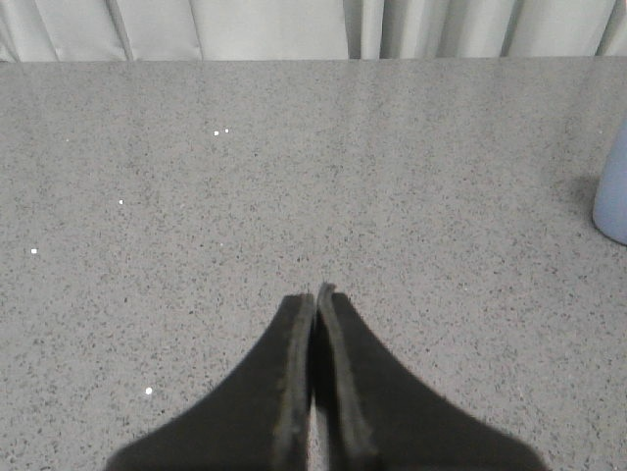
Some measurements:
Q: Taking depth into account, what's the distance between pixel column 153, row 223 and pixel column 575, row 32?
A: 61.6 centimeters
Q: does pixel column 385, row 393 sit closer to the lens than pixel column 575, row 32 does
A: Yep
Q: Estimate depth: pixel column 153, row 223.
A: 40.1 centimeters
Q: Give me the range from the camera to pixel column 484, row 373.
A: 30.4 centimeters
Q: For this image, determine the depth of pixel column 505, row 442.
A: 6.2 centimeters
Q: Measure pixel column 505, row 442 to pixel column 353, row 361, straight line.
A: 2.9 centimeters
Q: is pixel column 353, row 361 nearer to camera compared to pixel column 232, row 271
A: Yep
